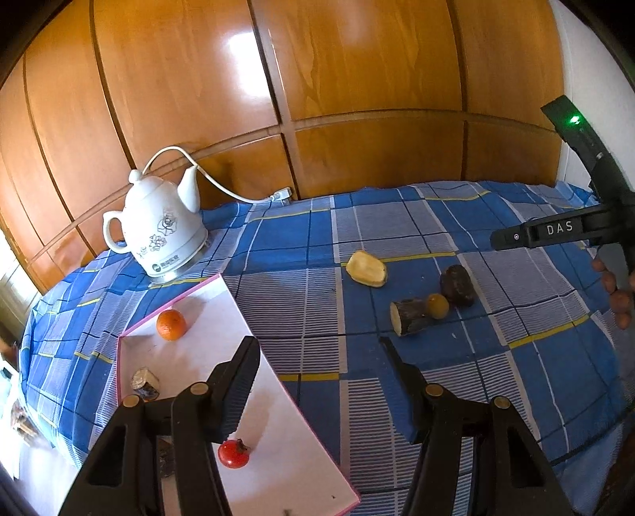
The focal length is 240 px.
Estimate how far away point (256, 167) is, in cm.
46.0
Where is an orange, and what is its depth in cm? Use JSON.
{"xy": [171, 324], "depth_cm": 25.2}
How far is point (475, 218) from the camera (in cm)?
34.7
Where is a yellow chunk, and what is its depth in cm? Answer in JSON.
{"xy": [366, 269], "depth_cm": 27.6}
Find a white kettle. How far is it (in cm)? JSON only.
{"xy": [159, 230], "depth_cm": 32.5}
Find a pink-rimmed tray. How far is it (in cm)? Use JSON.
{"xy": [213, 331], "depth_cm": 26.9}
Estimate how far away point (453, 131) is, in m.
0.389
